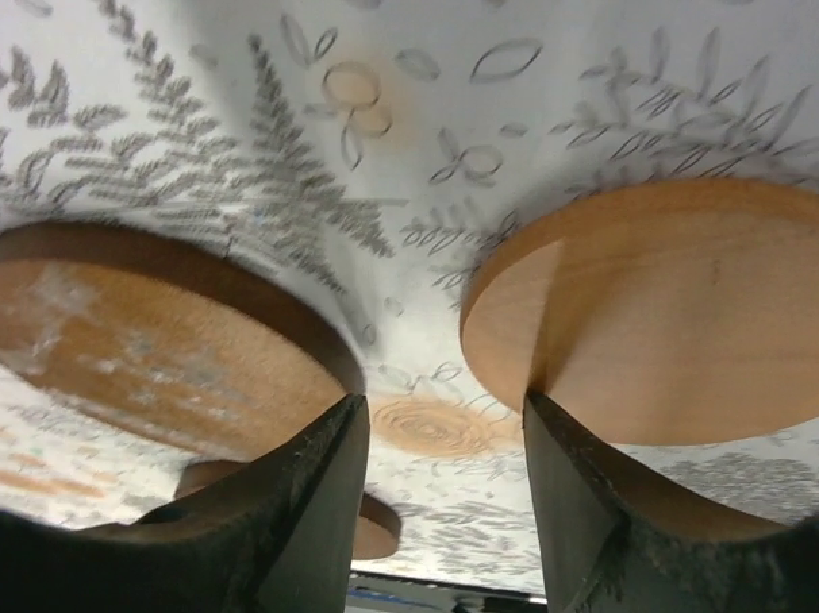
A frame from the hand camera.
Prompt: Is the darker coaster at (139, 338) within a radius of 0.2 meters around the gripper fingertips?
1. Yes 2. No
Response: 1

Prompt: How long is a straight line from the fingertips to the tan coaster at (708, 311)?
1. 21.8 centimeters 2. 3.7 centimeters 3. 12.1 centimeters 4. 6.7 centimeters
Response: 4

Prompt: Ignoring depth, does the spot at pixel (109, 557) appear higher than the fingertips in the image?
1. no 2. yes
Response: 1

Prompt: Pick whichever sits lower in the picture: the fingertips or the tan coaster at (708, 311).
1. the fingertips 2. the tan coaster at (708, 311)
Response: 1

